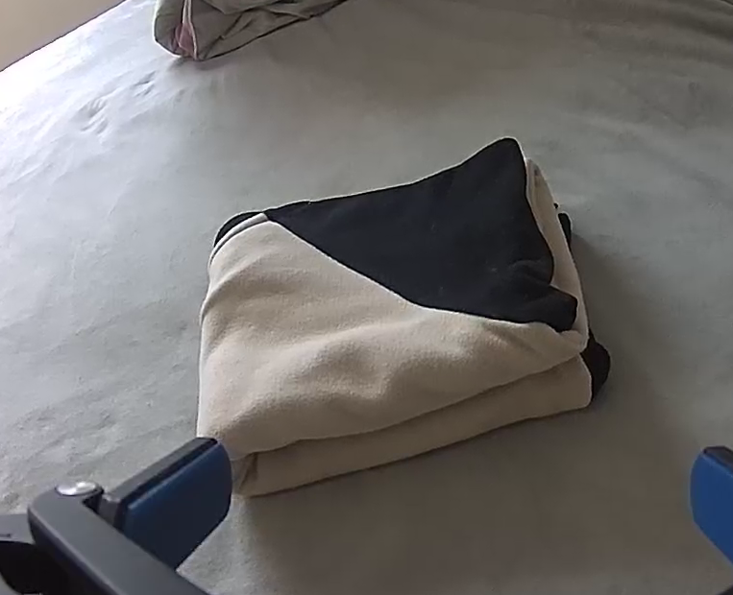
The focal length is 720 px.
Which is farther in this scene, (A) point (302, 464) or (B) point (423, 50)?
(B) point (423, 50)

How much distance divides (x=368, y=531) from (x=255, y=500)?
0.203 ft

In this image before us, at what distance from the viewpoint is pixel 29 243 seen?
611 mm

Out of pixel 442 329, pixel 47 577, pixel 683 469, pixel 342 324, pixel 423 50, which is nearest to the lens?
pixel 47 577

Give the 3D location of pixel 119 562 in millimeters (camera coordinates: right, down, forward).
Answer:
(-30, 31, 77)

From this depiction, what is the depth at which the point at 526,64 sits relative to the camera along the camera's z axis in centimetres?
51.8

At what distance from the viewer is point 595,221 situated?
0.373m

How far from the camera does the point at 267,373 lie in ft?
1.142

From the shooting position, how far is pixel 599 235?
36.3cm

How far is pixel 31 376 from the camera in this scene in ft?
1.507

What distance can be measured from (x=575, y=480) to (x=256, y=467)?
0.149 m

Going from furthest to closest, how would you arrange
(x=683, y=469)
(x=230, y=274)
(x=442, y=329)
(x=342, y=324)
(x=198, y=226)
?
1. (x=198, y=226)
2. (x=230, y=274)
3. (x=342, y=324)
4. (x=442, y=329)
5. (x=683, y=469)

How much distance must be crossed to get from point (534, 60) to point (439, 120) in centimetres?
9.6

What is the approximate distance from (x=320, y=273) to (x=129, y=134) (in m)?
0.417

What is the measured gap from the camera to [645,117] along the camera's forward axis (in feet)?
1.371

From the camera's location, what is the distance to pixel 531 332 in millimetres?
300

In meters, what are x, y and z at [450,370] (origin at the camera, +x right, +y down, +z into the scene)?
(0.036, 0.032, 0.308)

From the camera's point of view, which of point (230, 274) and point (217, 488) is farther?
point (230, 274)

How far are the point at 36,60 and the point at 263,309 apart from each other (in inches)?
41.03

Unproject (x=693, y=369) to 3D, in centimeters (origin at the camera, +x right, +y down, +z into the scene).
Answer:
(14.1, 3.3, 28.7)

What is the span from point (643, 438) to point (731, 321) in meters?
0.073

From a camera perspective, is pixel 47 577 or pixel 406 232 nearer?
pixel 47 577

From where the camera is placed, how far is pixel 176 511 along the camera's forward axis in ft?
0.372
